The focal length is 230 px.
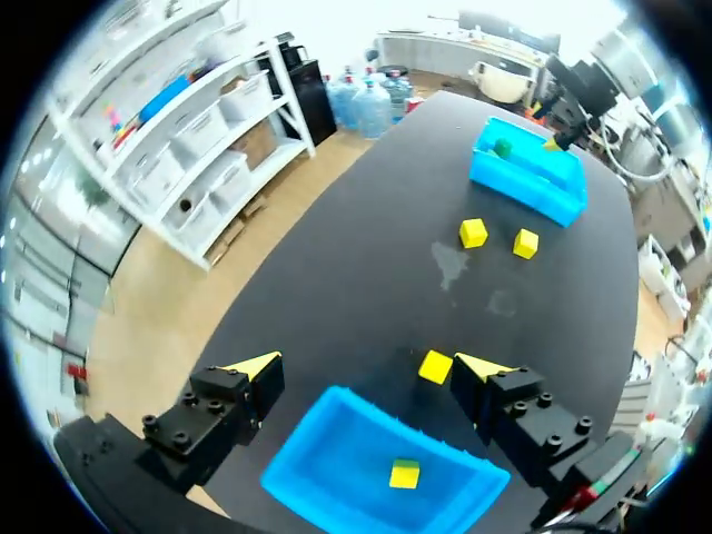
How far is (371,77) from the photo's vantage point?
138.6 cm

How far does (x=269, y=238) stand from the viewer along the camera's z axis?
1337mm

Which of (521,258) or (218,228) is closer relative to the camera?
(521,258)

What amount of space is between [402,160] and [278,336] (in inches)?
15.26

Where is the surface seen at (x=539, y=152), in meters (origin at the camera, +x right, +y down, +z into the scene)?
(0.372, -0.257, 0.355)

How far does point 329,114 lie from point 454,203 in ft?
5.425

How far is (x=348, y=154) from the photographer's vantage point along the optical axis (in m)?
1.577

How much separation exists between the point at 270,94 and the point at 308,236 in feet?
4.524

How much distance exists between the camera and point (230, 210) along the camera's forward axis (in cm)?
125.4

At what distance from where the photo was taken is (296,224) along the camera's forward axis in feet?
1.282

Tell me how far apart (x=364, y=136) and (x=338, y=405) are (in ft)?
5.999

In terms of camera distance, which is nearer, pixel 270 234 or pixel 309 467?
pixel 309 467

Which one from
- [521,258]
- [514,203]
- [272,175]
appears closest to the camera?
[521,258]

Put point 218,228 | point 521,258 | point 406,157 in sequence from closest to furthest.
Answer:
point 521,258 → point 406,157 → point 218,228

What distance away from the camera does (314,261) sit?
13.91 inches

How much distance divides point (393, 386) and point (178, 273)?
1804 mm

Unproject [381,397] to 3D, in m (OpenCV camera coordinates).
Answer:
(0.018, 0.156, 0.261)

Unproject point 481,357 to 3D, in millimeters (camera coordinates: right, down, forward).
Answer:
(147, 111, 262)

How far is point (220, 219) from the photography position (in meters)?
1.225

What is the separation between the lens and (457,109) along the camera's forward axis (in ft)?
1.664

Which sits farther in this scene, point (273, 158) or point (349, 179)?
point (273, 158)

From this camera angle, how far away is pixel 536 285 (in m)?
0.287

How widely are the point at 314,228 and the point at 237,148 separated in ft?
4.223
